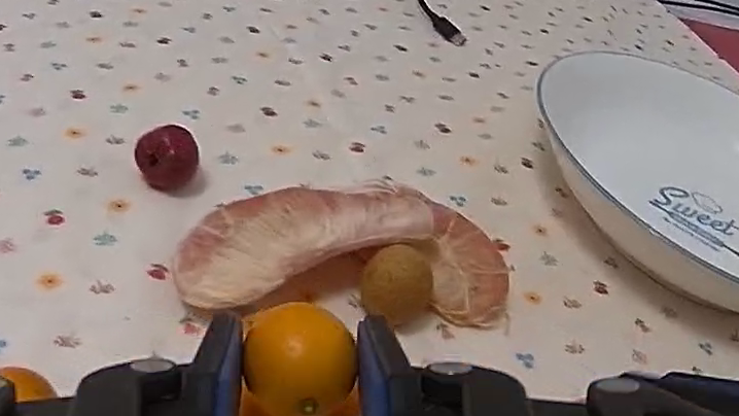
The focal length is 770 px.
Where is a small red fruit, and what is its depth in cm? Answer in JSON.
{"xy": [166, 154], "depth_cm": 28.0}
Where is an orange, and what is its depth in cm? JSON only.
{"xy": [297, 349], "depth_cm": 14.6}
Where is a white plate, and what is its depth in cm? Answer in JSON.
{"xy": [685, 173], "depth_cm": 37.6}
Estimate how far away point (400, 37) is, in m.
0.454
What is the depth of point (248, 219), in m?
0.251
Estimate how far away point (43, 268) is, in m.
0.243
